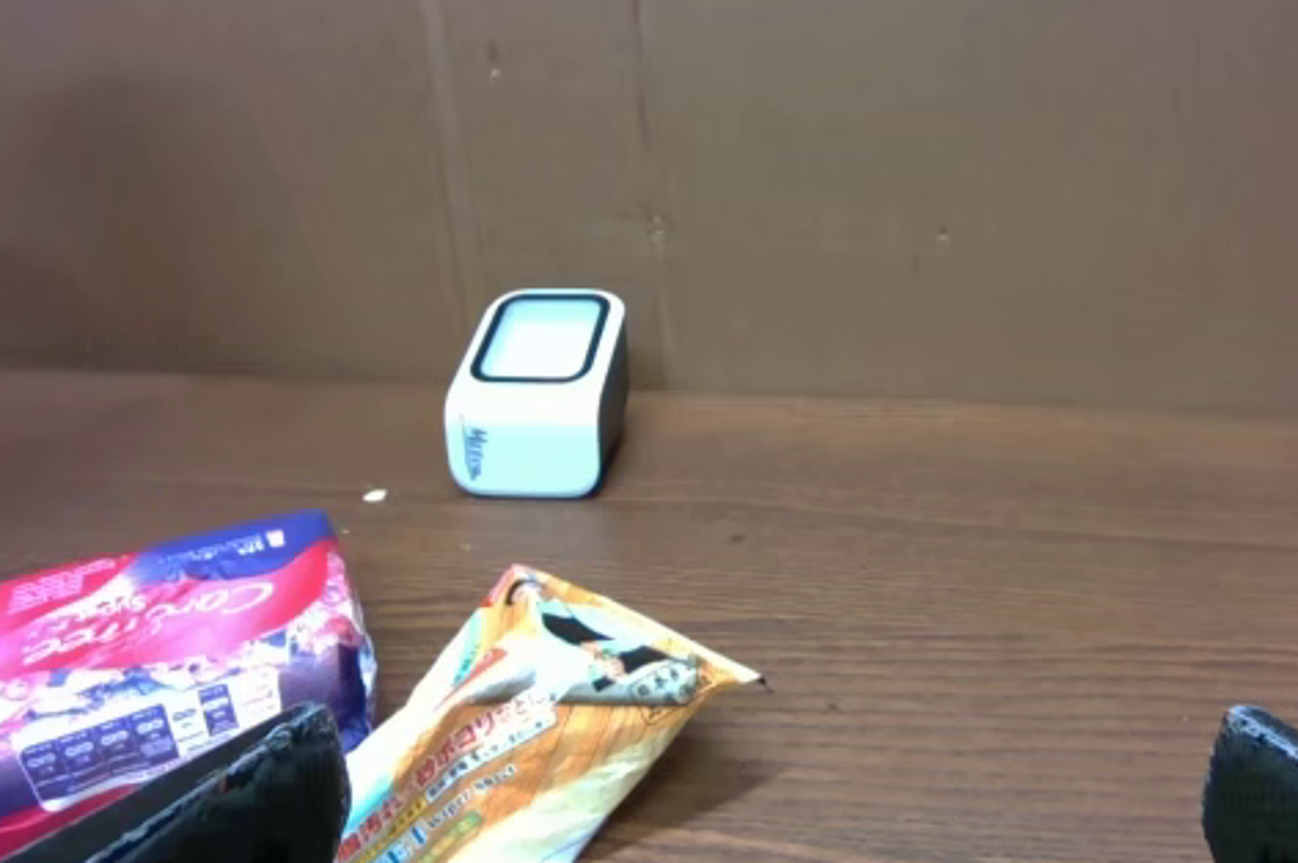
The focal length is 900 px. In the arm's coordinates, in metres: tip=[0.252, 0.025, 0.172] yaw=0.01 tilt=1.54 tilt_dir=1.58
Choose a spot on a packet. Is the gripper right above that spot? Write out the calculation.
Packet: pixel (562, 691)
Where the gripper would land: below the image
Offset right in the image ~ -0.072 m
Offset up in the image ~ 0.157 m
Image right, in the arm's axes = (cos(yaw), sin(yaw)) = (cos(0.01), sin(0.01)) = (1.000, 0.010)
Image up, in the arm's axes = (-sin(yaw), cos(yaw)) = (-0.010, 1.000)
Move = offset right * image right + offset up * image up = -0.072 * (1.000, 0.010) + 0.157 * (-0.010, 1.000) = (-0.074, 0.156) m
New position = tip + move = (0.252, 0.025) + (-0.074, 0.156) = (0.178, 0.181) m
Distance to move = sqrt((-0.074)**2 + 0.156**2) = 0.173 m
Lined up (within 0.02 m)? 0.173 >= 0.02, so no
